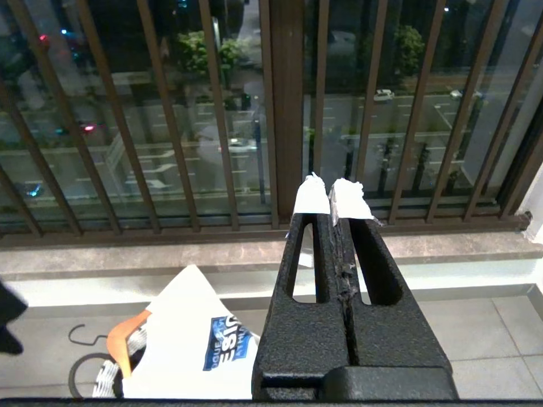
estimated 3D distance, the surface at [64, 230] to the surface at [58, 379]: 47 centimeters
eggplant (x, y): Can't see any eggplant
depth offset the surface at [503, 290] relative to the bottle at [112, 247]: Bottle not found
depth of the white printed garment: 91 centimeters
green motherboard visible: No
